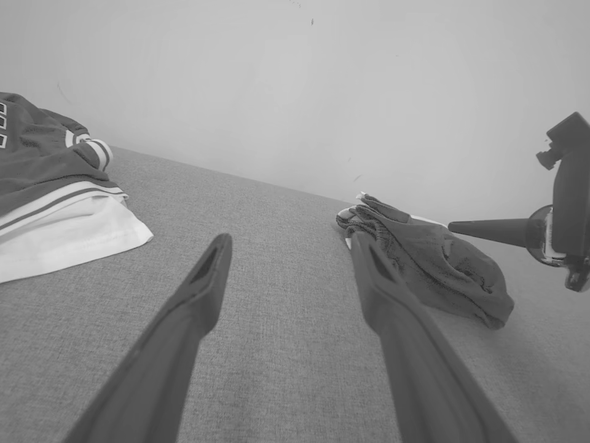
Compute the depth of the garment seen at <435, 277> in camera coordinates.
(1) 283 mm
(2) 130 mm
(1) 283 mm
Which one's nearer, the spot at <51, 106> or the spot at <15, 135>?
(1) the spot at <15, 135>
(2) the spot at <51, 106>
(1) the spot at <15, 135>
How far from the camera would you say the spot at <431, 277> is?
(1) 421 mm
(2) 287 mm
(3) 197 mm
(2) 287 mm
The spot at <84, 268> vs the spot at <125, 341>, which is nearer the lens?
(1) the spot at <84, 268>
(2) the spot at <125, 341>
(2) the spot at <125, 341>
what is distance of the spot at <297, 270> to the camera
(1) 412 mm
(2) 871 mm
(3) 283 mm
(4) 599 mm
(3) 283 mm
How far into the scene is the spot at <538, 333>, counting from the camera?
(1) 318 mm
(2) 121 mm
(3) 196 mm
(1) 318 mm
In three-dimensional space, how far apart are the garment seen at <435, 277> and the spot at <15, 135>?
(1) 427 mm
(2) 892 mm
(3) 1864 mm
(1) 427 mm
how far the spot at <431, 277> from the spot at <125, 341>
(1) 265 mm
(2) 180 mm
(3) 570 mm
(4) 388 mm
(1) 265 mm
